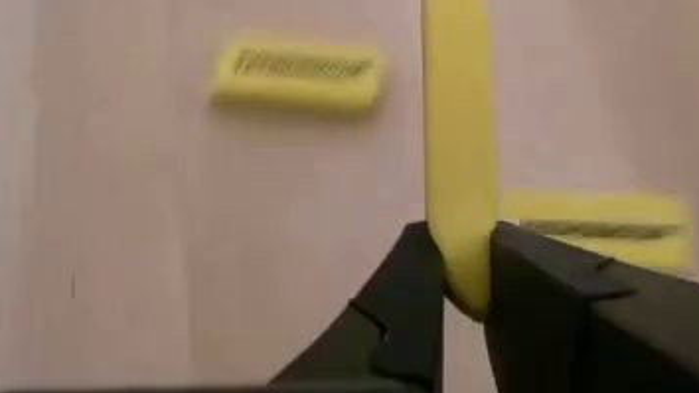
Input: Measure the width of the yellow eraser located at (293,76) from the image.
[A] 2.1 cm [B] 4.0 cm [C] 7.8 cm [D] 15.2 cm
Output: [A]
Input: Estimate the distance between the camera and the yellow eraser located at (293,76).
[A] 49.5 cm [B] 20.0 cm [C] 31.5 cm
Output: [B]
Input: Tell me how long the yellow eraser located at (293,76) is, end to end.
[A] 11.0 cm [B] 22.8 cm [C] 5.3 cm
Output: [C]
